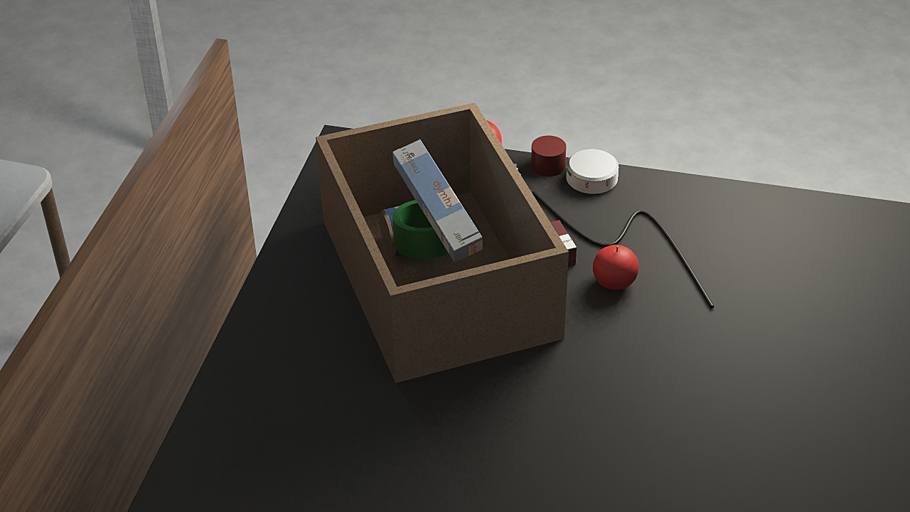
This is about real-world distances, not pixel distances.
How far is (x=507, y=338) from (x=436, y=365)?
11.0 cm

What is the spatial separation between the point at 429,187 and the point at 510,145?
1.51 metres

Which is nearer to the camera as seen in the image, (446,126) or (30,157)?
(446,126)

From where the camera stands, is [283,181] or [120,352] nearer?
[120,352]

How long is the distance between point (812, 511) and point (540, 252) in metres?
0.50

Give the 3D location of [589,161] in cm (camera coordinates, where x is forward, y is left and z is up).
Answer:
(241.0, -22.0, 15.5)

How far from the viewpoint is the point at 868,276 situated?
2.25 meters

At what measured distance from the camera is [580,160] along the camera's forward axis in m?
2.41

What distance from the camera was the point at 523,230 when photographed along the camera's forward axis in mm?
2172

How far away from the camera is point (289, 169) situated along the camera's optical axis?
3567 mm

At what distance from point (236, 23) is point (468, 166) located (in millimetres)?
1874

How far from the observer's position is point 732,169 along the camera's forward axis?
354.7cm

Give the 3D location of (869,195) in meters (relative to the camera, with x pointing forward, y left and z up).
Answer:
(3.467, -0.981, 0.144)

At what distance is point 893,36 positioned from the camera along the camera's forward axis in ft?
13.04

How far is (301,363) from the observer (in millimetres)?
2119

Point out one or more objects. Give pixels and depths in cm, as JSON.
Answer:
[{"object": "can", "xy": [592, 171], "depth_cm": 239.0}, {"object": "box", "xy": [437, 200], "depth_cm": 212.5}]

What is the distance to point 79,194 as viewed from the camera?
3.50m

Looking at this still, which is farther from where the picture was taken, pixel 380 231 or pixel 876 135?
pixel 876 135
